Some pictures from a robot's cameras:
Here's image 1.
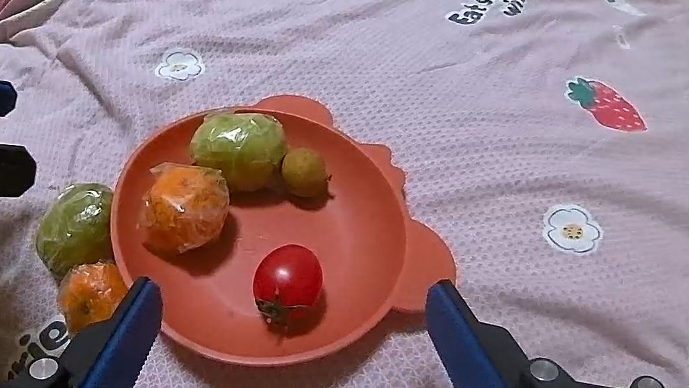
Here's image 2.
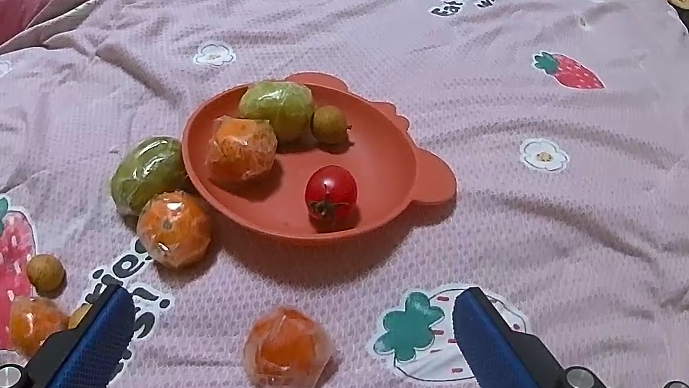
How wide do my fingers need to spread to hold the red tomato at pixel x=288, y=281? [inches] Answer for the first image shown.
1.2 inches
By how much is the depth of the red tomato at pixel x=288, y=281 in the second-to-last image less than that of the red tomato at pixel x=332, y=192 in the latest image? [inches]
2.2 inches
